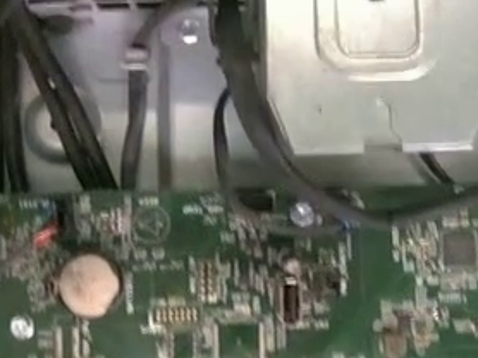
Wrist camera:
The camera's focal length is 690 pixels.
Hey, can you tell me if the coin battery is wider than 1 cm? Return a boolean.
True
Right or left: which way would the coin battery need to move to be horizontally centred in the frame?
Right.
